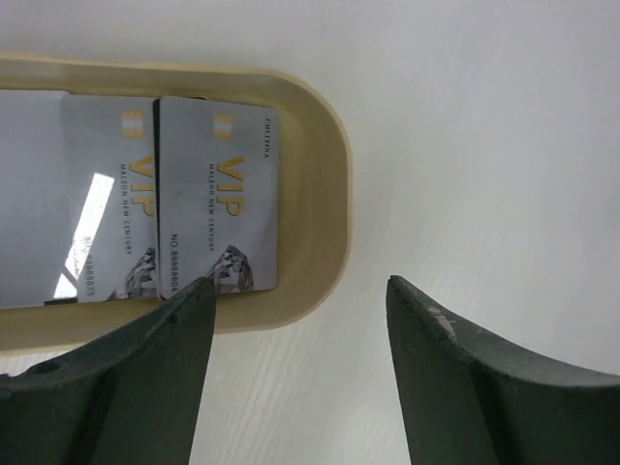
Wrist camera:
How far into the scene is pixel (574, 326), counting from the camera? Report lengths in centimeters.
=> I'd estimate 28.0 cm.
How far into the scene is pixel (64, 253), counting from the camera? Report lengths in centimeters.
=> I'd estimate 18.2 cm.
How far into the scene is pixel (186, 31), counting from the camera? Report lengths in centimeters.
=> I'd estimate 18.9 cm.
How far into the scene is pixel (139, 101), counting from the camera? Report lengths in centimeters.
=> I'd estimate 18.4 cm.
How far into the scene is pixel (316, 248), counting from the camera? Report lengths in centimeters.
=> I'd estimate 20.7 cm.
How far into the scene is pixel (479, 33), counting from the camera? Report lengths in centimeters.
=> I'd estimate 23.4 cm.
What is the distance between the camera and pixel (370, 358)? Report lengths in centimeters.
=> Around 23.4 cm.
